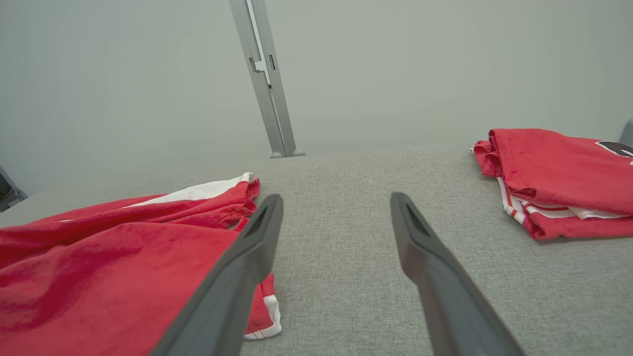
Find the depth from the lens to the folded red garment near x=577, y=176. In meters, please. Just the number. 0.254
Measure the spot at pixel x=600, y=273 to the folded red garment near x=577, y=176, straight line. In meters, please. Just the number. 0.111
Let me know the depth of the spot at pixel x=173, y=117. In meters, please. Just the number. 0.779
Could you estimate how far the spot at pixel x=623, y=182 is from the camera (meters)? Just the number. 0.233
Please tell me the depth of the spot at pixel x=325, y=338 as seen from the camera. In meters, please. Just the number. 0.184
